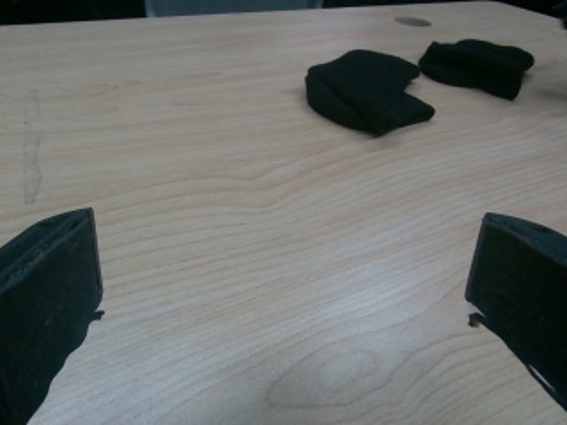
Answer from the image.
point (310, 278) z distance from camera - 7 in.
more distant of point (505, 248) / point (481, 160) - Point (481, 160).
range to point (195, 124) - 11 in.
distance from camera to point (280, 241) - 7 in.
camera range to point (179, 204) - 8 in.
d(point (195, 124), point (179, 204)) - 4 in.
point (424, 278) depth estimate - 7 in.
